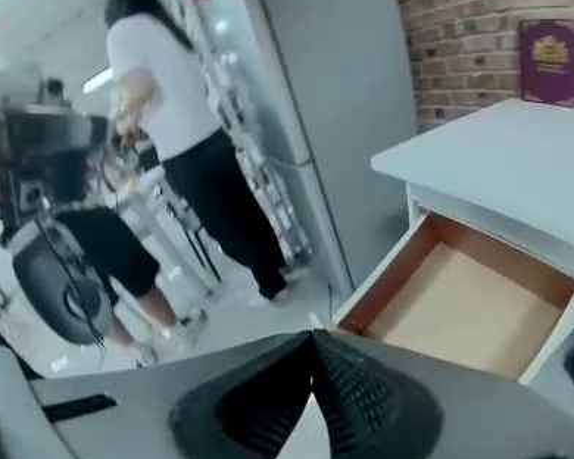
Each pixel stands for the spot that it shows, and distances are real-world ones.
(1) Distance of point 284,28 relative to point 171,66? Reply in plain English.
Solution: About 39.9 centimeters apart.
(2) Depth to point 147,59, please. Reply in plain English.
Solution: Its depth is about 54.3 centimeters.
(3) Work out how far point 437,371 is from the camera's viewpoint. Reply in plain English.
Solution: That's 6.3 centimeters.
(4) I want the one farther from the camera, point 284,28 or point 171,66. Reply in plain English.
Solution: Probably point 171,66.
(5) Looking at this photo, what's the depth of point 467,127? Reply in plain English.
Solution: That's 30.5 centimeters.
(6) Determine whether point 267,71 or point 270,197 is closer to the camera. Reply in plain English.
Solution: Point 267,71 sits closer.
